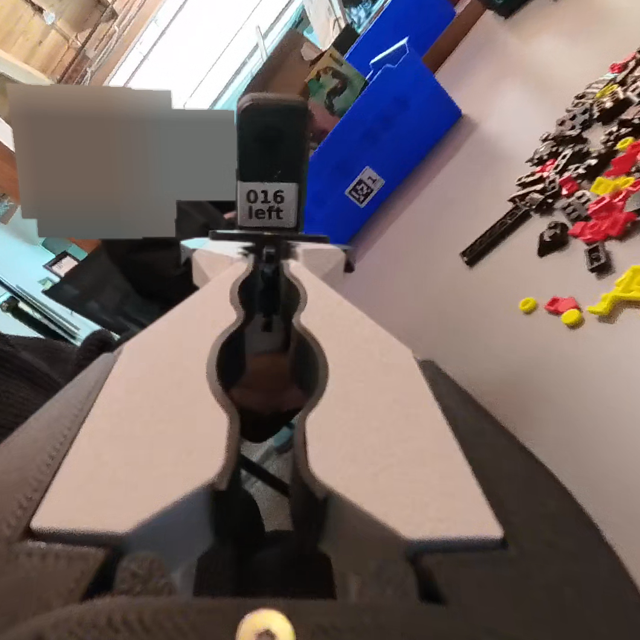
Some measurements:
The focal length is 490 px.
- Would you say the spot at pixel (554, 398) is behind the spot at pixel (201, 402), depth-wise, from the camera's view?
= yes
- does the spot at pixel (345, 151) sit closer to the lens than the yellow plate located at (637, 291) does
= no
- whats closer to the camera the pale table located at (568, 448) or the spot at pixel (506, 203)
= pale table located at (568, 448)
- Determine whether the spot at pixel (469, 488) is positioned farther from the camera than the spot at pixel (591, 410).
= no
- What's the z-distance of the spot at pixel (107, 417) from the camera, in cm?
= 7.8
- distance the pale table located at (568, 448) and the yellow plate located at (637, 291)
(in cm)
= 7.3
